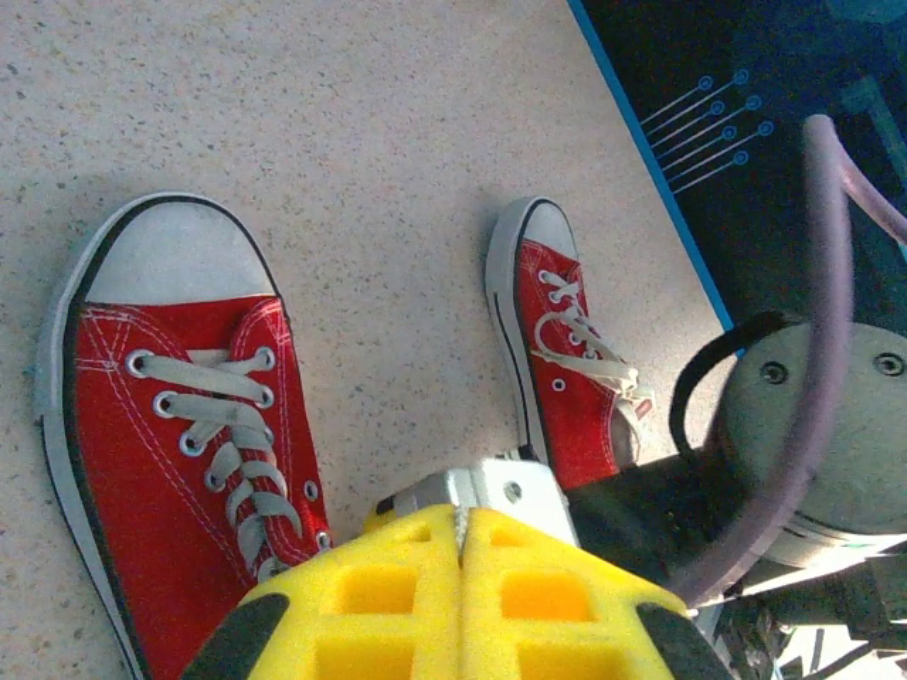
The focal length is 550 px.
If a horizontal line sweeps up the photo from its bottom edge, which would it touch first, the shoe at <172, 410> or the white toe cap at <180, 251>?
Options: the shoe | the white toe cap
the shoe
A caption banner slides in from one edge of the photo. From which edge, top or bottom, must it come to cover the shoe before the white toe cap at <180, 251>?
Options: bottom | top
bottom
